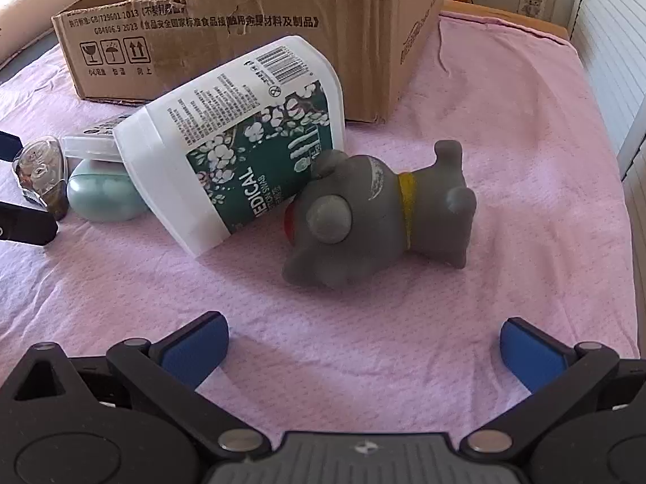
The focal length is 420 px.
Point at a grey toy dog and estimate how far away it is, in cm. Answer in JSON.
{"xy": [359, 214], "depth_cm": 14.3}
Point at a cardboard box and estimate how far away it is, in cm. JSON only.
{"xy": [139, 38], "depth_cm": 21.5}
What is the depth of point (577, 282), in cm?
16.0
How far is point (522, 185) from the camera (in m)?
0.205
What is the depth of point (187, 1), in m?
0.193
